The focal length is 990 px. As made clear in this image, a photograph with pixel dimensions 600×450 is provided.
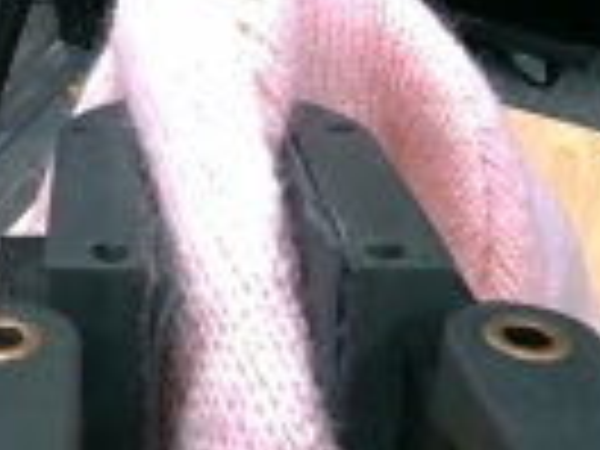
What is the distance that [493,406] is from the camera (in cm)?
6.9

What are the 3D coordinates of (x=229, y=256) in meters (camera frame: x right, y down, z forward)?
(-0.007, 0.003, 0.092)

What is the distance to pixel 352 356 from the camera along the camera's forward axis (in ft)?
0.277

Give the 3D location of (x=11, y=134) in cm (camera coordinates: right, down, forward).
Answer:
(-43.9, -13.6, 145.3)

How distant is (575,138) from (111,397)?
1.753ft

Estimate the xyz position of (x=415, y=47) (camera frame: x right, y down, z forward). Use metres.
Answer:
(0.015, -0.025, 0.141)

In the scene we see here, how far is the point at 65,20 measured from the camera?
62.58 inches

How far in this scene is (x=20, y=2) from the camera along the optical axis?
4.552 feet

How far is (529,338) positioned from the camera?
77 millimetres

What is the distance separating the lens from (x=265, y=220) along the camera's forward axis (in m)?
0.095

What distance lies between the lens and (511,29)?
1524mm

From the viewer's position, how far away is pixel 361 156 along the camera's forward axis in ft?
0.324

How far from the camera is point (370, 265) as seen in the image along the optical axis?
0.082 m
